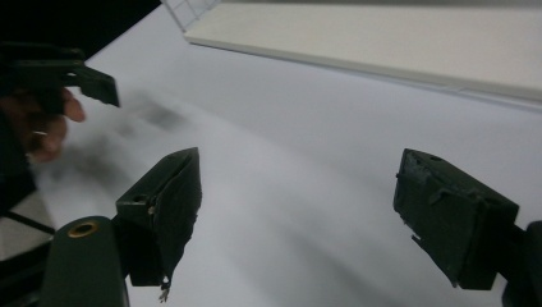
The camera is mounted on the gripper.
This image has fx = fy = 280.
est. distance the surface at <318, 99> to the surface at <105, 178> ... 214 millimetres
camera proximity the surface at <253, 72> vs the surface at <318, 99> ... The surface at <318, 99>
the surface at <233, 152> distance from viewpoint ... 224 millimetres
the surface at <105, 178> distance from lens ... 267 millimetres
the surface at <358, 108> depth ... 205 millimetres
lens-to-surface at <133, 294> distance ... 179 millimetres
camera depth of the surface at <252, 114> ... 244 millimetres
